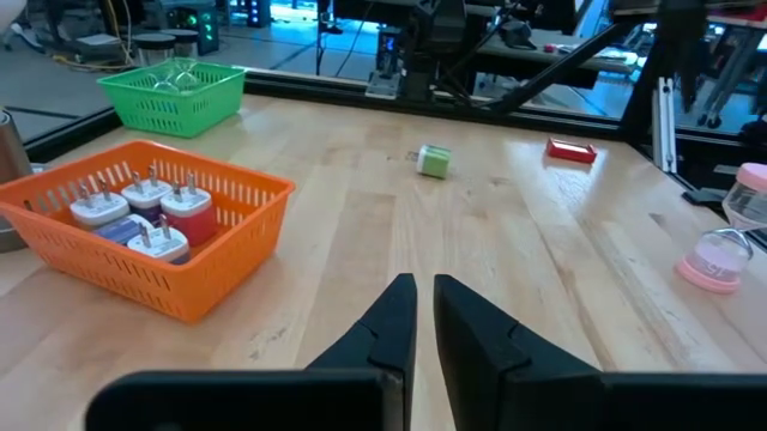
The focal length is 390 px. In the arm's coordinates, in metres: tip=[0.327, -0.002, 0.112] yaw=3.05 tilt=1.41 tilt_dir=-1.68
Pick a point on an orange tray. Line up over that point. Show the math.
Orange tray: at (180, 289)
Where the gripper would land: below the picture
Error right in the picture ≈ -0.114 m
Error up in the picture ≈ 0.077 m
Picture right, in the arm's axes = (cos(yaw), sin(yaw)) = (cos(3.05), sin(3.05)) = (-0.996, 0.091)
Picture up, in the arm's axes = (-sin(yaw), cos(yaw)) = (-0.091, -0.996)
Move = error right × picture right + error up × picture up = -0.114 × (-0.996, 0.091) + 0.077 × (-0.091, -0.996) = (0.107, -0.087) m
Target = tip + move = (0.327, -0.002) + (0.107, -0.087) = (0.434, -0.089) m
Length of the move = √(0.107² + (-0.087)²) = 0.138 m
Lined up before the move (within 0.02 m)? 0.138 ≥ 0.02, so no
